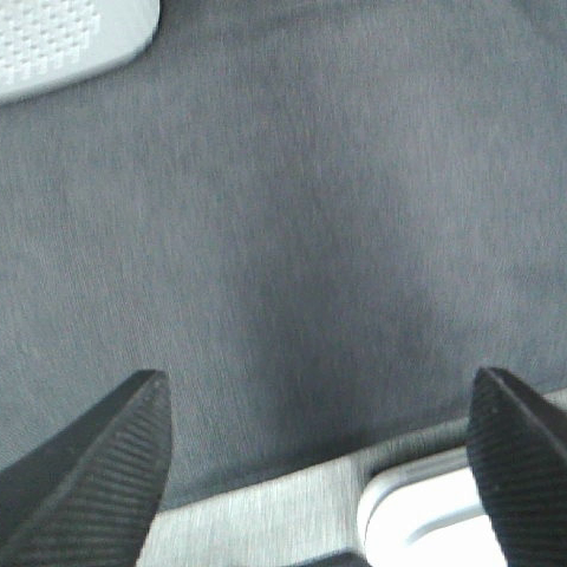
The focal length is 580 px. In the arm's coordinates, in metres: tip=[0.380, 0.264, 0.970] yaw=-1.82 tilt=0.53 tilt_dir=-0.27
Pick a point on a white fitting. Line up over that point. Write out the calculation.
White fitting: pixel (445, 506)
Spot straight below the gripper: (305, 376)
Gap right in the image ≈ 0.079 m
Gap up in the image ≈ -0.068 m
Image right, in the arm's axes = (cos(yaw), sin(yaw)) = (cos(-1.82), sin(-1.82)) = (-0.247, -0.969)
Image up, in the arm's axes = (-sin(yaw), cos(yaw)) = (0.969, -0.247)
Move = gap right · image right + gap up · image up = 0.079 · (-0.247, -0.969) + (-0.068) · (0.969, -0.247) = (-0.085, -0.060) m
Goal = tip + move = (0.380, 0.264) + (-0.085, -0.060) = (0.295, 0.204) m
Length of the move = √((-0.085)² + (-0.060)²) = 0.104 m
Lined up before the move (within 0.02 m)? 0.104 ≥ 0.02, so no
